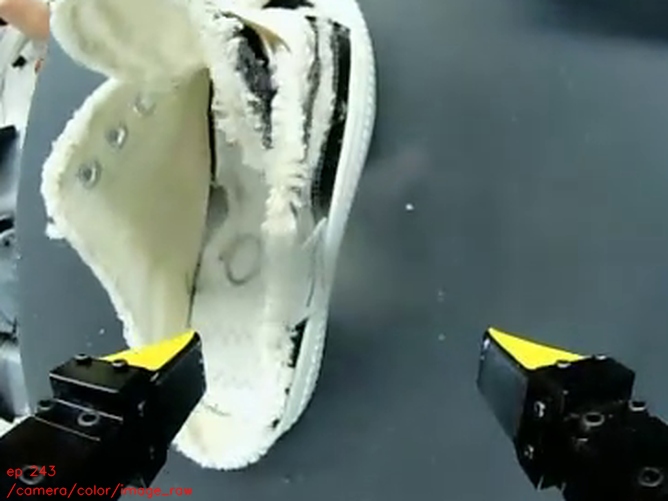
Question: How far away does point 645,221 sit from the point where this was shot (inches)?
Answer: 7.2in

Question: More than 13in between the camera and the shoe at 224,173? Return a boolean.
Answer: False

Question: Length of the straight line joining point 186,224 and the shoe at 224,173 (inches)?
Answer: 1.4in

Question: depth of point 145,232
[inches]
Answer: 6.1in

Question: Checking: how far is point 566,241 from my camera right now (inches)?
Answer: 7.4in

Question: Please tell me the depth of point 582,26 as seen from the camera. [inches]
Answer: 7.6in

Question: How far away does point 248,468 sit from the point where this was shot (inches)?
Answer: 7.6in

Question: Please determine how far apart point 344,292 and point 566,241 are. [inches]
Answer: 4.9in

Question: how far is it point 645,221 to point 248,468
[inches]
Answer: 10.9in

